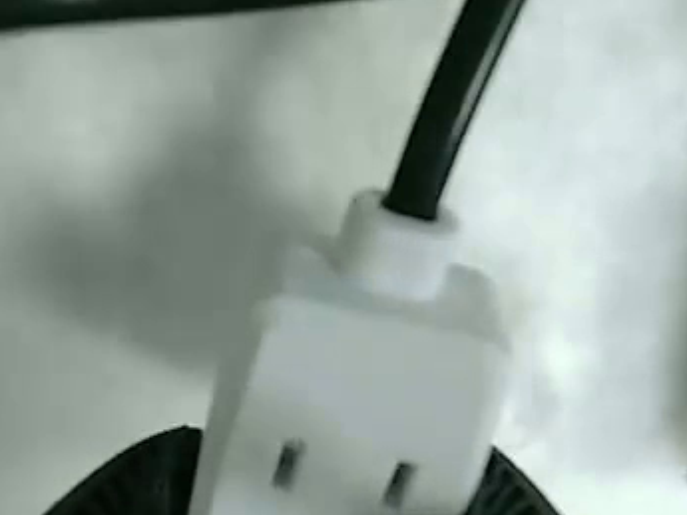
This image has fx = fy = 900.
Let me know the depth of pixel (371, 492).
Looks like 10.1 cm.
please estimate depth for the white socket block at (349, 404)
Estimated at 9.6 cm.
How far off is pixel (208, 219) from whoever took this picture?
Somewhere near 11.7 cm.
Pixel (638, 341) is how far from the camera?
Around 12.7 cm.
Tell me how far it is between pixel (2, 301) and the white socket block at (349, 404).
Straight line: 5.5 cm.
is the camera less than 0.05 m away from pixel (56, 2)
no
